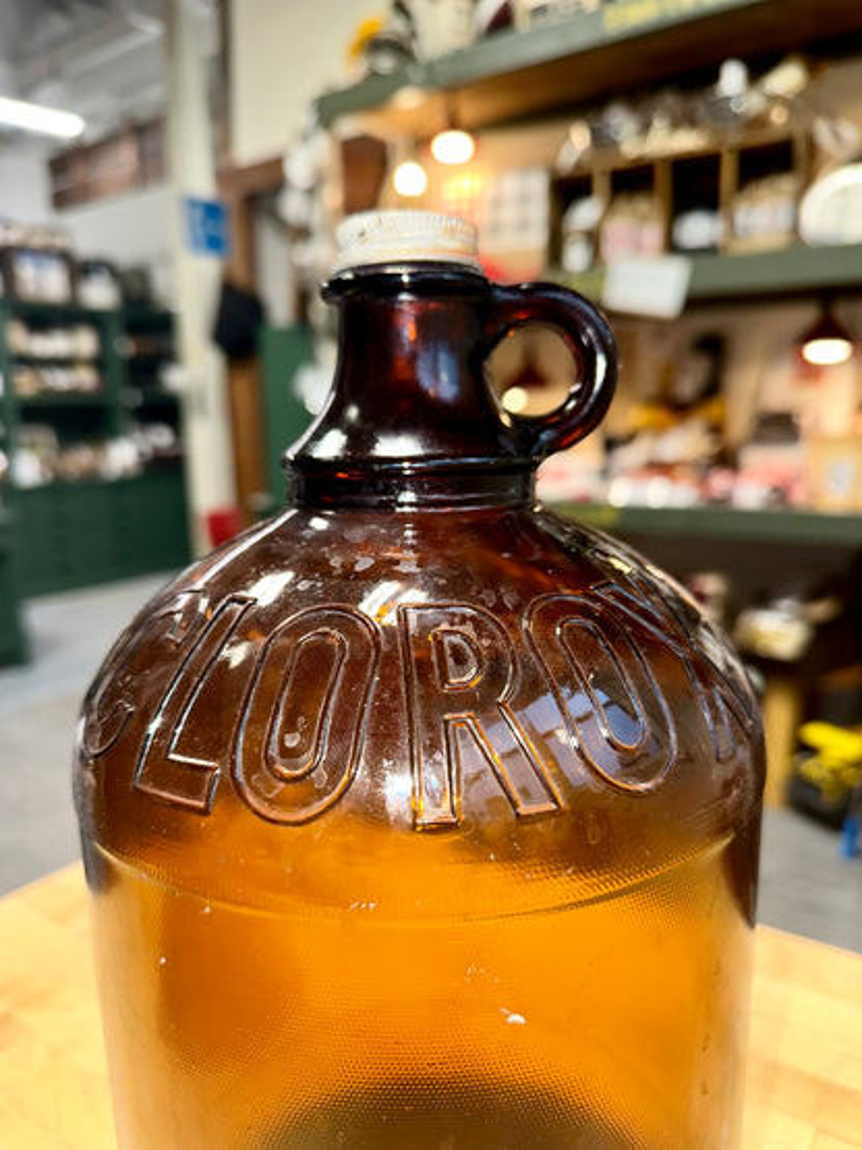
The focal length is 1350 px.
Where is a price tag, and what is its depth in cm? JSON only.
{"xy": [647, 286], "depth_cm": 111.8}
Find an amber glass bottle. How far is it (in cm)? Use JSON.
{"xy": [423, 778], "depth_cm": 32.4}
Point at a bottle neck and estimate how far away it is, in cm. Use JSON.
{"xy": [411, 398], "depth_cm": 35.0}
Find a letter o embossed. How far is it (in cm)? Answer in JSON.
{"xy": [305, 713], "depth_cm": 33.5}
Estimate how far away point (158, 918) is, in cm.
35.2
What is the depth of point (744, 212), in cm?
114.3
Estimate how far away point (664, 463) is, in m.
1.263
